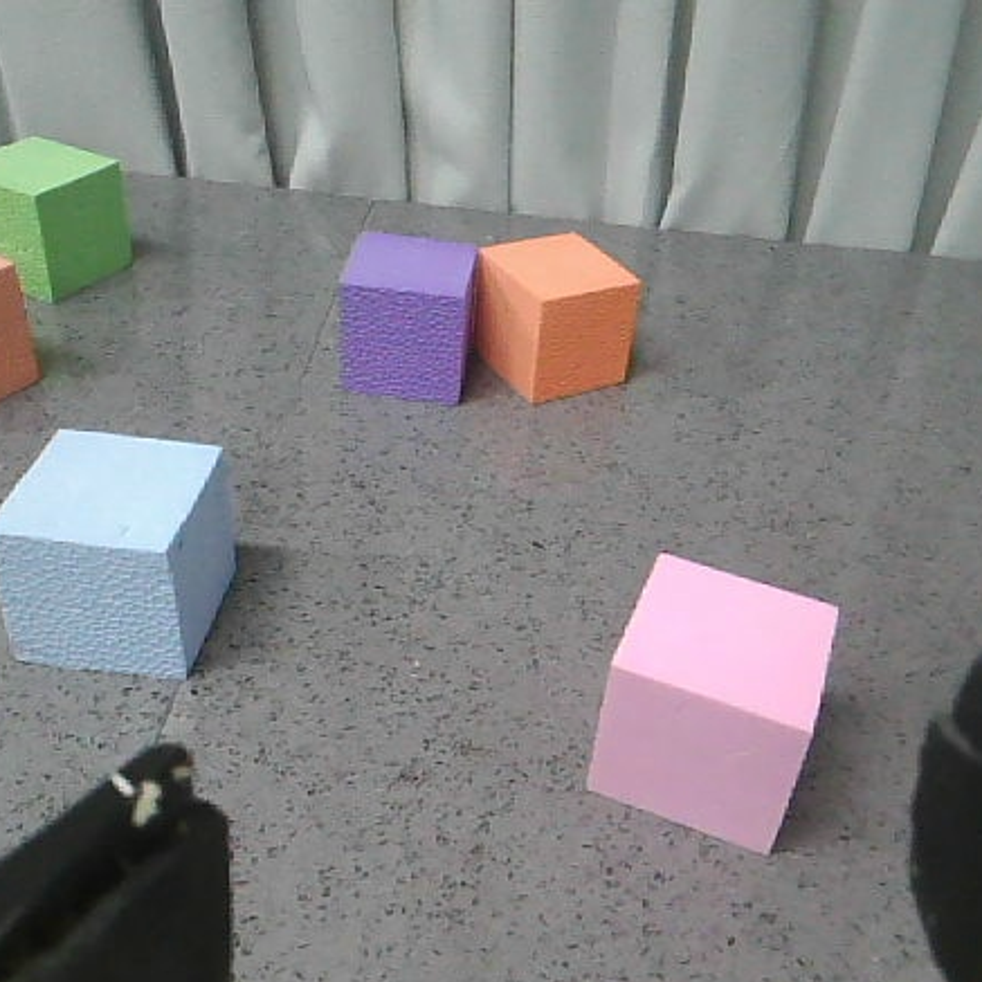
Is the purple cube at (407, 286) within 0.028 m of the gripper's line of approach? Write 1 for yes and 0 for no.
0
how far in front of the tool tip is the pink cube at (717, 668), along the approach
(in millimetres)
200 mm
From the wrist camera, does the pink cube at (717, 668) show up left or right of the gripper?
right
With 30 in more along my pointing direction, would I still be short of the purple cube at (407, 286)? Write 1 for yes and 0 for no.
0
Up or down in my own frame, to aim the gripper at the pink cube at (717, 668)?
down
